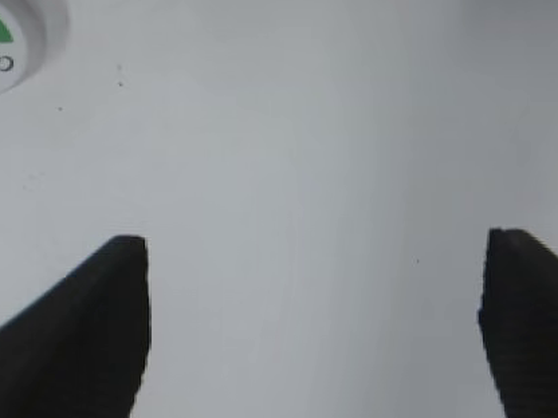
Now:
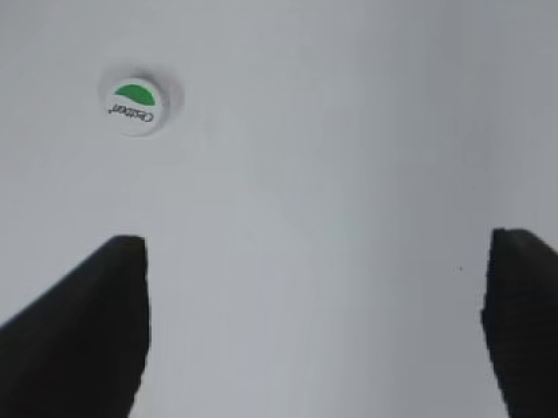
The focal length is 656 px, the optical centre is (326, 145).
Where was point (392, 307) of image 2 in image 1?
[419, 331]
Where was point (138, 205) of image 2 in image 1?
[20, 193]
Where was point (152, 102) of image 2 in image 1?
[8, 38]
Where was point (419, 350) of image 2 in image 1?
[454, 383]
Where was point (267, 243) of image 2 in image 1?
[230, 247]
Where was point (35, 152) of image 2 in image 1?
out of view
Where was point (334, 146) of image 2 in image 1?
[335, 105]
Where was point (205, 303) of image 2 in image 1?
hidden
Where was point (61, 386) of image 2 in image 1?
on the gripper
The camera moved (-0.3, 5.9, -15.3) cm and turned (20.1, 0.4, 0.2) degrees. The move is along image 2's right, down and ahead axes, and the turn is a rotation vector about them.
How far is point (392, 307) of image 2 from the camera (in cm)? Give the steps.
Same point in image 1: (419, 331)
Lens distortion: small
Without the rotation = (419, 331) rotated by (-20.1, -0.4, -0.2) degrees = (433, 620)
Disparity in y = 620 − 307 = 313 px
Pixels from centre = 620 − 145 = 475 px
Depth = (focal length × move down − pixels from centre × move ahead) / disparity = (656 × 5.9 − 475 × (-15.3)) / 313 = (3870.4 − (-7267.5)) / 313 = 11137.9 / 313 = 35.6 cm
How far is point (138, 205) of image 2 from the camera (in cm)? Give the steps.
Same point in image 1: (20, 193)
Lens distortion: small
Without the rotation = (20, 193) rotated by (-20.1, -0.4, -0.2) degrees = (-14, 443)
Disparity in y = 443 − 205 = 238 px
Pixels from centre = 443 − 145 = 298 px
Depth = (focal length × move down − pixels from centre × move ahead) / disparity = (656 × 5.9 − 298 × (-15.3)) / 238 = (3870.4 − (-4559.4)) / 238 = 8429.8 / 238 = 35.4 cm
